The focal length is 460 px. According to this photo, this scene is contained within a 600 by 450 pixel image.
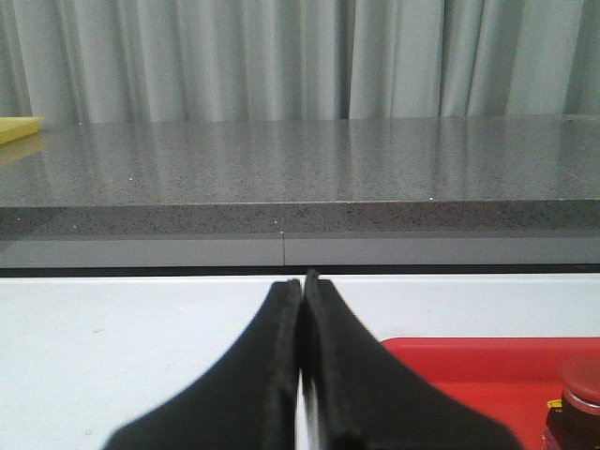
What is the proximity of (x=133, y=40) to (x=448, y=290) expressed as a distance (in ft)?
3.12

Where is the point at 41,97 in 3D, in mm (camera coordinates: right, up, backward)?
(-639, 262, -1144)

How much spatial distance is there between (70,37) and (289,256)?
89.4 cm

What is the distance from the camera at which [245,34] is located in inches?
43.75

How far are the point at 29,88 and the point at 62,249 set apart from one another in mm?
737

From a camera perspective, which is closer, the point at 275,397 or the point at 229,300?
the point at 275,397

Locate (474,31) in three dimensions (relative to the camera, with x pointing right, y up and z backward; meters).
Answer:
(0.401, 0.398, -1.068)

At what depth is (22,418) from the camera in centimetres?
36.9

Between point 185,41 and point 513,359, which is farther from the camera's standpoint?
point 185,41

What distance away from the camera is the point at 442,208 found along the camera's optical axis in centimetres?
53.6

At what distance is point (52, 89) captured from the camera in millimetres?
1153

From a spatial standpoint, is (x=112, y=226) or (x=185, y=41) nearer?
(x=112, y=226)

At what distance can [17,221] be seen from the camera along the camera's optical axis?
56.9cm

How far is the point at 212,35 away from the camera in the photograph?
1.08m

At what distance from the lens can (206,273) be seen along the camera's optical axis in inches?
23.37

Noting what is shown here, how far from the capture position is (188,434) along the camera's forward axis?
5.9 cm

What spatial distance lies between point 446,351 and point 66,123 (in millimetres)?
1136

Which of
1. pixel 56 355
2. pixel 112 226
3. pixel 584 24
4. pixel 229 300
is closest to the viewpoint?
pixel 56 355

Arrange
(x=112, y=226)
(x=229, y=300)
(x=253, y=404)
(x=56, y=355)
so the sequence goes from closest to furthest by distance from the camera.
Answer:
1. (x=253, y=404)
2. (x=56, y=355)
3. (x=229, y=300)
4. (x=112, y=226)

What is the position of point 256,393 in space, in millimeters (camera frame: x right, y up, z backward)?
(-7, -28, -69)

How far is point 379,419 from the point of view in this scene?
0.06 m

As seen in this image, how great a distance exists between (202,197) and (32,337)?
234 mm

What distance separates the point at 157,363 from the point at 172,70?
2.889 ft
